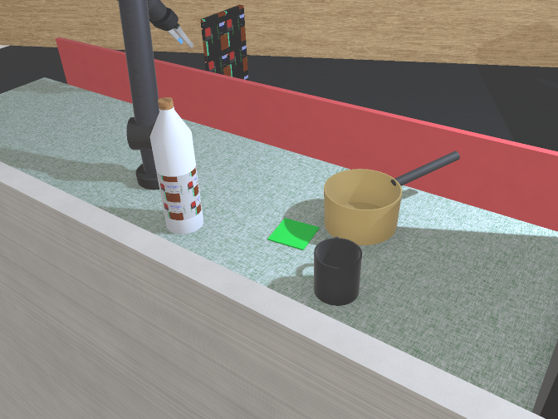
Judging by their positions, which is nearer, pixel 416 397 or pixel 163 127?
pixel 416 397

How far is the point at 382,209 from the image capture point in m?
1.104

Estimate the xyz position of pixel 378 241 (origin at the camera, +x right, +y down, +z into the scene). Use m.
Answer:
(0.216, 0.070, 1.155)

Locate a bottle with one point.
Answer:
(176,170)

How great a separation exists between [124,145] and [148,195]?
31.0cm

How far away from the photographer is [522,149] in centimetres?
123.3

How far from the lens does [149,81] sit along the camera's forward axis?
4.104 feet

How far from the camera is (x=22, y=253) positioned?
0.493 m

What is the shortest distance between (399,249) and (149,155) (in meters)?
0.659

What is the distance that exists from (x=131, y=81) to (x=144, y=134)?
12.8 centimetres

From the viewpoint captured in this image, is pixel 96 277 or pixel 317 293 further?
pixel 317 293

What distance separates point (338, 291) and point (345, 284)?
1.9 centimetres

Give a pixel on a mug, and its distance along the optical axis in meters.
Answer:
(337, 278), 0.968 meters

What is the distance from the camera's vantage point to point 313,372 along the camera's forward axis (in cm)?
30.3

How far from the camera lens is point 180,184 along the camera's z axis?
3.715ft

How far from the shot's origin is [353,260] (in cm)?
103.4

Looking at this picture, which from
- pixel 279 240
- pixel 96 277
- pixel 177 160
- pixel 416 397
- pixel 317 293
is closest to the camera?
pixel 416 397

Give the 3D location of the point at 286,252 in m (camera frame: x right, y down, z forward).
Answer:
(0.017, 0.093, 1.143)

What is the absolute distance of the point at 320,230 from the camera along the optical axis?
1.203 m

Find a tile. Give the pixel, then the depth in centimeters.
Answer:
(293, 234), 119.0 centimeters

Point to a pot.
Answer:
[369, 196]
